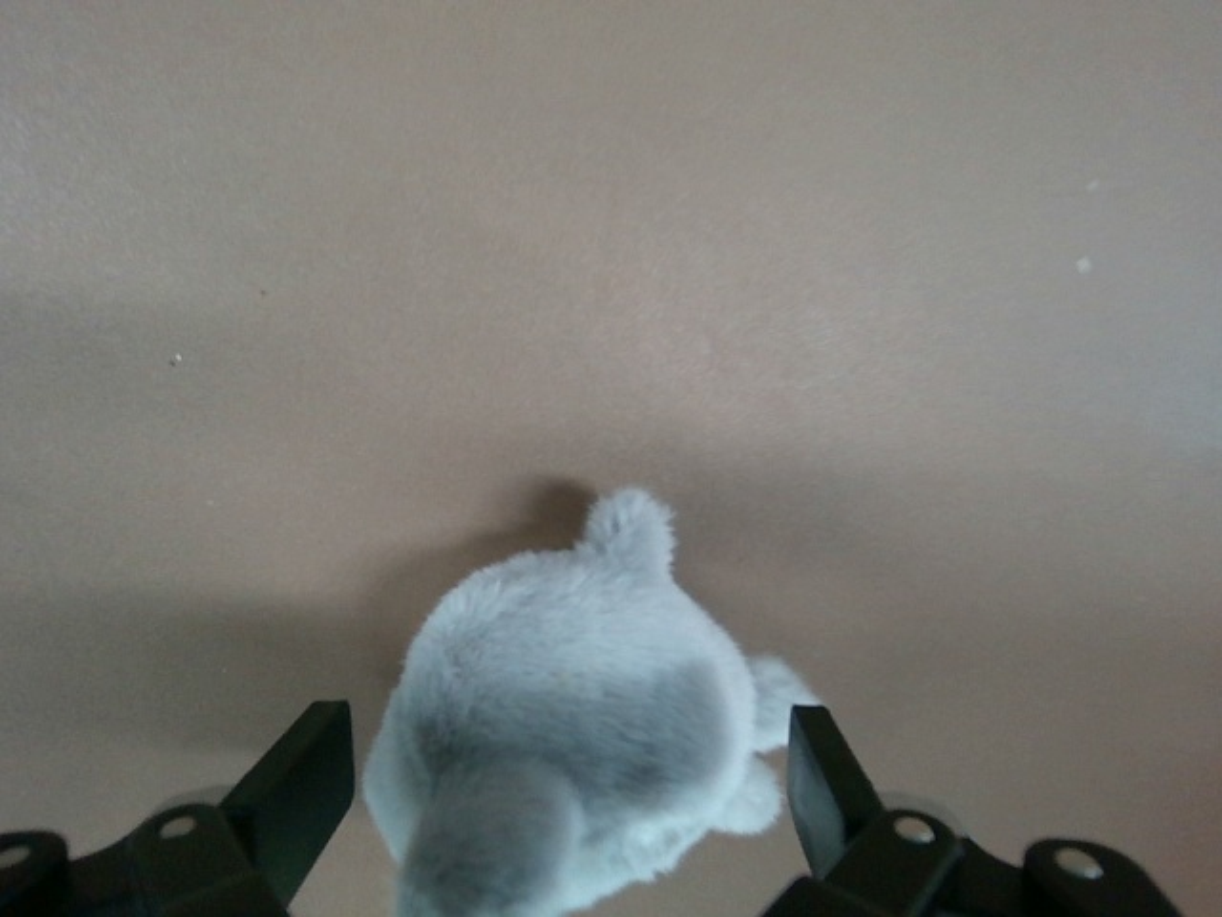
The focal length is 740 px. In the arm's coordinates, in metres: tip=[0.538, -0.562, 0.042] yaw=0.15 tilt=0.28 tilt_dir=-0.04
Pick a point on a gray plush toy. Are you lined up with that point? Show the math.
Gray plush toy: at (566, 738)
Spot straight below the gripper: (570, 746)
Error right in the image ≈ -0.005 m
Error up in the image ≈ 0.013 m
Image right, in the arm's axes = (cos(yaw), sin(yaw)) = (cos(0.15), sin(0.15)) = (0.989, 0.149)
Image up, in the arm's axes = (-sin(yaw), cos(yaw)) = (-0.149, 0.989)
Move = error right × image right + error up × image up = -0.005 × (0.989, 0.149) + 0.013 × (-0.149, 0.989) = (-0.007, 0.012) m
Target = tip + move = (0.538, -0.562) + (-0.007, 0.012) = (0.531, -0.550) m
Distance to move = √((-0.007)² + 0.012²) = 0.014 m
Lined up (within 0.02 m)? 0.014 < 0.02, so yes
